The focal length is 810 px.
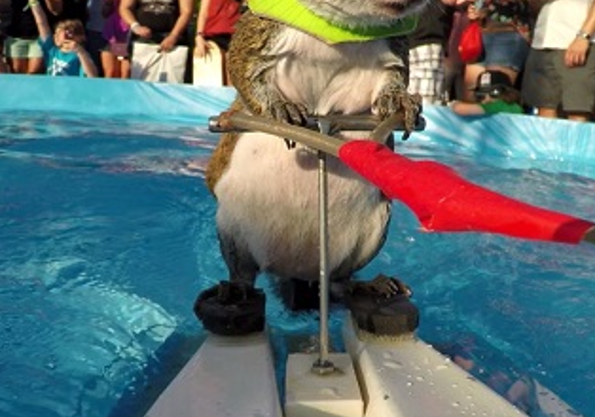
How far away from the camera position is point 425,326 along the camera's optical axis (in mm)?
2682

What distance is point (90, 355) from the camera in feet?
7.64

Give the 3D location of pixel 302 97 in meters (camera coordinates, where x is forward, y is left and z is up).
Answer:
(2.14, -0.01, 0.29)

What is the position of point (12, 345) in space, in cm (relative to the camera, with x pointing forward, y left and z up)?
(229, 79, -38)

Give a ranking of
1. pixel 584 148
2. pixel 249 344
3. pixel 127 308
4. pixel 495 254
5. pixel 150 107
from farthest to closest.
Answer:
pixel 150 107 → pixel 584 148 → pixel 495 254 → pixel 127 308 → pixel 249 344

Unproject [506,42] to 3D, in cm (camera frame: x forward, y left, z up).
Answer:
(845, -222, 176)

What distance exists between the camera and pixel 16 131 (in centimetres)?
716

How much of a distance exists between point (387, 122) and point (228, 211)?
0.59 m

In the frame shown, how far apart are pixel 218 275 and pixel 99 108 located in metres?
6.05

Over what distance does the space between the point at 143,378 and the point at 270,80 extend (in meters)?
0.85

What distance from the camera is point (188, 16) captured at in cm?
911

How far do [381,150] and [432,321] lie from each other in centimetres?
153

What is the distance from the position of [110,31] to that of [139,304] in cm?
781

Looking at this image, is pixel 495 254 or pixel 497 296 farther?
pixel 495 254

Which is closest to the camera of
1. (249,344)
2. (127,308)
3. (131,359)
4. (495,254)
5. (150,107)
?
(249,344)

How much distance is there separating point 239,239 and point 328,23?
64 cm

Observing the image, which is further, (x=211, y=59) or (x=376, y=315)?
(x=211, y=59)

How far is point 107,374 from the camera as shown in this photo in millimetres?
2207

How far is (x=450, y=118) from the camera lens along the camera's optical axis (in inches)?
298

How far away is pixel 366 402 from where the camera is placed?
1641 mm

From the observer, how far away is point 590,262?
11.8 ft

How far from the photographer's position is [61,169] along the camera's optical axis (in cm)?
526
